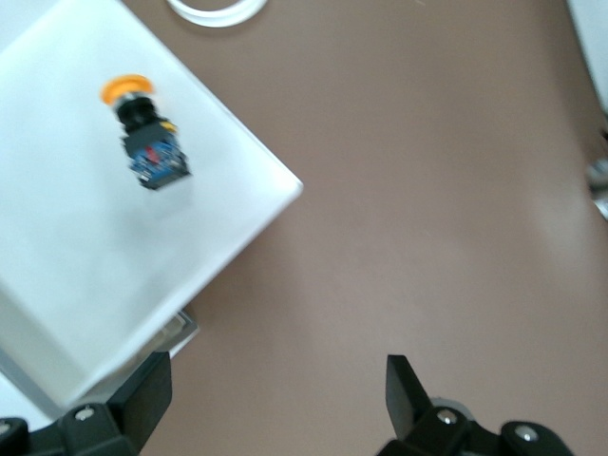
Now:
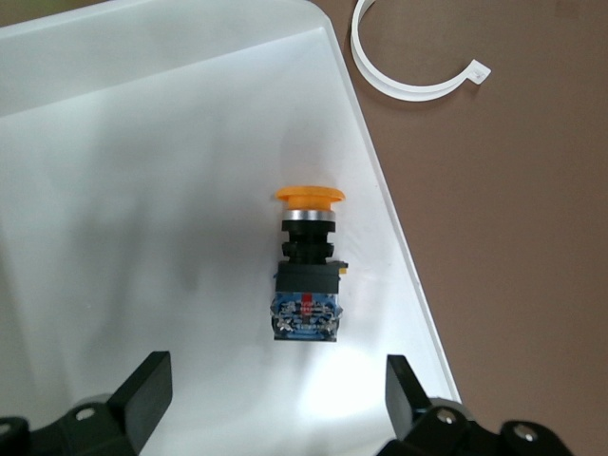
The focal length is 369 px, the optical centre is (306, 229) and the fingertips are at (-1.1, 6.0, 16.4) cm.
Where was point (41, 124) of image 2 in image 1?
out of view
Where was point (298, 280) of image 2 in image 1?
[138, 142]
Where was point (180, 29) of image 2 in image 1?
out of view
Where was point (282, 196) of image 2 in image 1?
[104, 96]
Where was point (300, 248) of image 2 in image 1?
[130, 123]
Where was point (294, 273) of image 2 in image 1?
[134, 139]
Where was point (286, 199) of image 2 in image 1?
[108, 97]
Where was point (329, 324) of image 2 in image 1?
[173, 160]
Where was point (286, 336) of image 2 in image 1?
[151, 182]
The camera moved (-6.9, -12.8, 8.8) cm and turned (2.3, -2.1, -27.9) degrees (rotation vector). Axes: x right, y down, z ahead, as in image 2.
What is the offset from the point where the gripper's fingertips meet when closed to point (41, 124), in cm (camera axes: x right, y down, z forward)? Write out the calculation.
Same point in image 1: out of view, so can't triangulate
Depth by eye ≈ 22.2 cm
Right of the camera ≈ -16.2 cm
Down from the camera ≈ -6.4 cm
From the fingertips = (right, down, depth) - fingertips = (-16.2, -6.4, 22.2) - (-1.1, 6.0, 16.4) = (-15.1, -12.4, 5.8) cm
Between the fingers? no
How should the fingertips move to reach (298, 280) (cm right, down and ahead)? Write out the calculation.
Same point in image 1: (138, 142)
Lens distortion: small
Corrected for the turn = (138, 142) rotated by (-2.3, 2.1, 27.9) degrees = (210, 95)
Parallax in y = 95 - 280 = -185 px
Pixels from centre = 95 - 229 = -134 px
Depth = (focal length · move down - pixels from centre · move ahead) / parallax = (369 · (-12.8) - (-134) · 8.8) / (-185) = (-4723.2 - (-1179.2)) / (-185) = -3544 / (-185) = 19.2 cm
Right of the camera = (x - centre x) · depth / focal length = (298 - 306) · 19.2 / 369 = -0.4 cm
Down from the camera = (y - centre y) · depth / focal length = (280 - 229) · 19.2 / 369 = 2.7 cm
From the fingertips = (right, down, depth) - fingertips = (-0.4, 2.7, 19.2) - (-1.1, 6.0, 16.4) = (0.7, -3.3, 2.8) cm
Between the fingers? no
